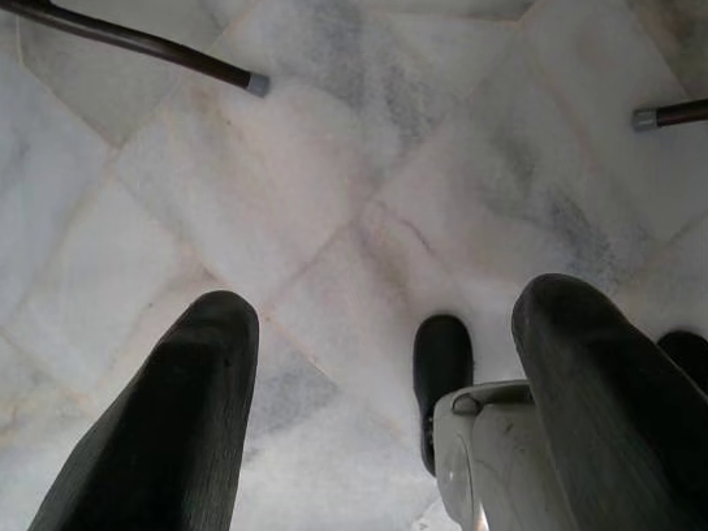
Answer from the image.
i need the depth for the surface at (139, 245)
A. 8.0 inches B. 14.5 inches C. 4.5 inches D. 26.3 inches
D. 26.3 inches
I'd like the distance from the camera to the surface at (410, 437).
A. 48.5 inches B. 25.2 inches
B. 25.2 inches
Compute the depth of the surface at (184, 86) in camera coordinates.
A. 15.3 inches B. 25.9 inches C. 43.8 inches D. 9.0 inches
B. 25.9 inches
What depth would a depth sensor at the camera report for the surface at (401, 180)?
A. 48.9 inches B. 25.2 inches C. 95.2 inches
B. 25.2 inches
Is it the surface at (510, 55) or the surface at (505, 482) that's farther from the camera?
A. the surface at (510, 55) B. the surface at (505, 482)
A. the surface at (510, 55)
